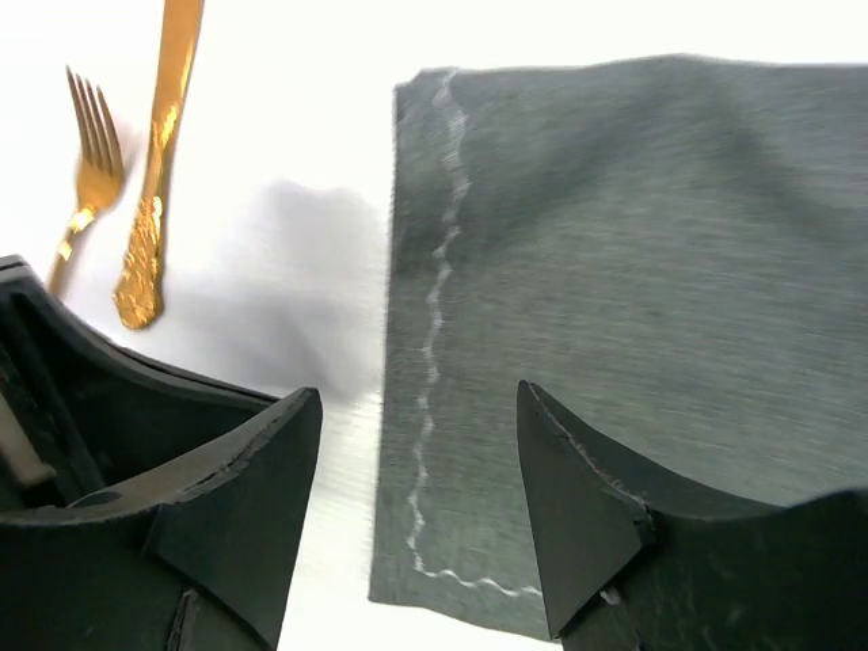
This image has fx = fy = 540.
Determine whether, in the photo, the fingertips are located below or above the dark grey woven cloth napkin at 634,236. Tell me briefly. The fingertips appear below the dark grey woven cloth napkin at 634,236 in the photo.
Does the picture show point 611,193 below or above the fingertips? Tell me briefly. Point 611,193 appears above the fingertips in the picture.
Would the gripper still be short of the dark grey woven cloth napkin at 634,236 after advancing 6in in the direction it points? no
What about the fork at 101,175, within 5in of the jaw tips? no
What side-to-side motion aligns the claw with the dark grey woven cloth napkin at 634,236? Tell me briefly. About 3.3in to the right, I think.
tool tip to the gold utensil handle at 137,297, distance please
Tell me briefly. Estimated at 7.5in.
